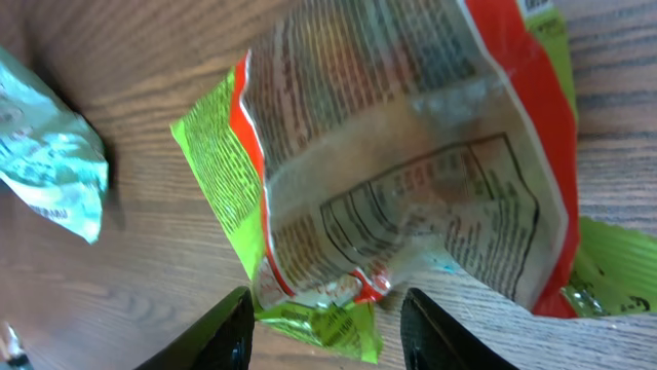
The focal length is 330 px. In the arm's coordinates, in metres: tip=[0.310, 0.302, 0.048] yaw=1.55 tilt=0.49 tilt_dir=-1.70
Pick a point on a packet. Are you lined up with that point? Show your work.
Packet: at (53, 164)
Where the gripper would land: (389, 221)
Offset right in the image ~ -0.203 m
Offset up in the image ~ 0.003 m
Image right, in the arm's axes = (cos(yaw), sin(yaw)) = (cos(1.55), sin(1.55)) = (0.021, 1.000)
Image up, in the arm's axes = (-sin(yaw), cos(yaw)) = (-1.000, 0.021)
Move = offset right * image right + offset up * image up = -0.203 * (0.021, 1.000) + 0.003 * (-1.000, 0.021) = (-0.007, -0.203) m
New position = tip + move = (0.310, 0.302) + (-0.007, -0.203) = (0.303, 0.099) m
Length of the move = sqrt((-0.007)**2 + (-0.203)**2) = 0.203 m
Lined up (within 0.02 m)? 0.203 >= 0.02, so no
